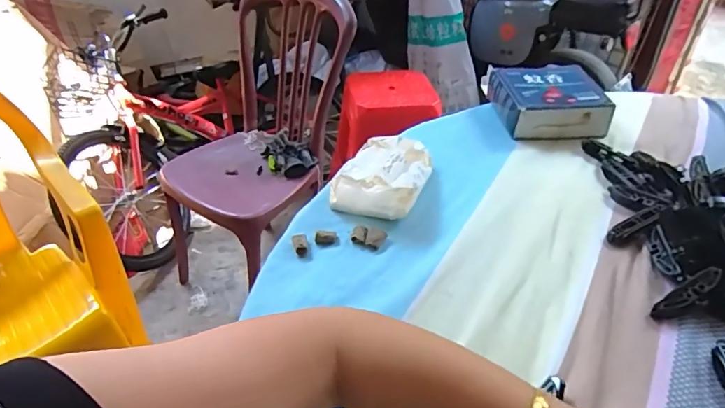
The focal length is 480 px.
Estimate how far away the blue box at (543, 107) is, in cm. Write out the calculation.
Opposite edges: (491, 103), (612, 101)
Real size ≈ 18.5 cm
Size in the image = √((612 − 491)² + (103 − 101)²) = 121 px
Depth = focal length × real size ÷ size in the image = 480 × 18.5 ÷ 121 = 73.4 cm
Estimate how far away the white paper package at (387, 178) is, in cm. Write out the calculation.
Opposite edges: (330, 180), (428, 180)
Real size ≈ 12.3 cm
Size in the image = 428 − 330 = 98 px
Depth = focal length × real size ÷ size in the image = 480 × 12.3 ÷ 98 = 60.2 cm
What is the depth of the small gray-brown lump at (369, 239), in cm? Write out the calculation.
Opposite edges: (352, 231), (384, 242)
Real size ≈ 3.8 cm
Size in the image = √((384 − 352)² + (242 − 231)²) = 34 px
Depth = focal length × real size ÷ size in the image = 480 × 3.8 ÷ 34 = 53.6 cm
